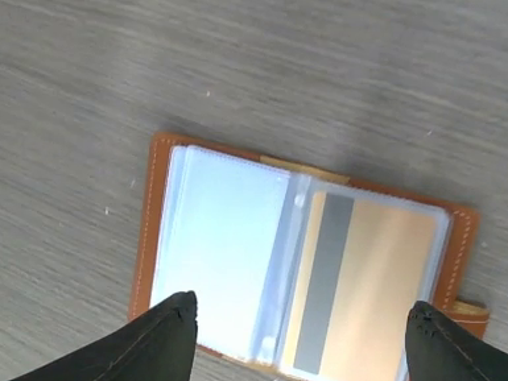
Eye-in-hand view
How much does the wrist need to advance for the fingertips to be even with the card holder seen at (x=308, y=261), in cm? It's 6.3 centimeters.
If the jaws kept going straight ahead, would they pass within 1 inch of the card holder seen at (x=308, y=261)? Nope
